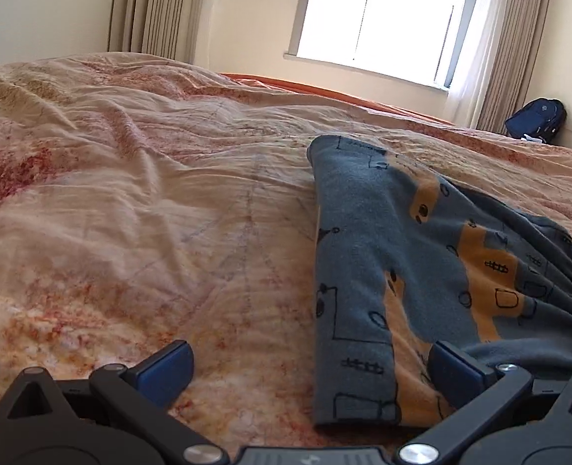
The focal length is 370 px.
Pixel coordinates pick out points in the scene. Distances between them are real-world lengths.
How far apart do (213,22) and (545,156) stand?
229.3cm

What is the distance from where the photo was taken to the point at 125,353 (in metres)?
0.127

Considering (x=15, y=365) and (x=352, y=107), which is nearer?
(x=15, y=365)

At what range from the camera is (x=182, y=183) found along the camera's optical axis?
26.3cm

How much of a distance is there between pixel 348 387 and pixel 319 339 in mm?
23

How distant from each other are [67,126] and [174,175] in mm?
138

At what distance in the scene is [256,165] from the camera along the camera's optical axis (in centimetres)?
28.6

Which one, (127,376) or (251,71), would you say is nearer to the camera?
(127,376)

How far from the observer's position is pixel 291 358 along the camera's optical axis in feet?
0.452

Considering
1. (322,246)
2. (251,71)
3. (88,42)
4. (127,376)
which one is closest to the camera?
(127,376)

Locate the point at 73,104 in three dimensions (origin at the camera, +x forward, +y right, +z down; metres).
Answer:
(0.355, -0.244, -0.149)

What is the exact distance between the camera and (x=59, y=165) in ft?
0.835

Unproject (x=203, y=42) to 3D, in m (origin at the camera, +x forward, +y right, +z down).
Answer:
(2.200, -0.567, -1.271)

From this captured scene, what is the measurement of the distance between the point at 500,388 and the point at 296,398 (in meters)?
0.070

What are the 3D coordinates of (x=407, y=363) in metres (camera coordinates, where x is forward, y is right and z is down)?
(0.130, 0.047, 0.050)

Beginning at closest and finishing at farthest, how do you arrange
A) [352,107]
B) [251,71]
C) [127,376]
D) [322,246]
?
[127,376] → [322,246] → [352,107] → [251,71]

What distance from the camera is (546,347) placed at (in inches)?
5.58

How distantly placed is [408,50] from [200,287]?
3.469 metres

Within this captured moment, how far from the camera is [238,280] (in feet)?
0.594

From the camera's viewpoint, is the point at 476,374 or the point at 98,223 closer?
the point at 476,374

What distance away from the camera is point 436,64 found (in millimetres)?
3029

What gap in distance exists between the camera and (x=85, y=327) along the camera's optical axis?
0.133m

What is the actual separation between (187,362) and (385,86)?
9.132 ft
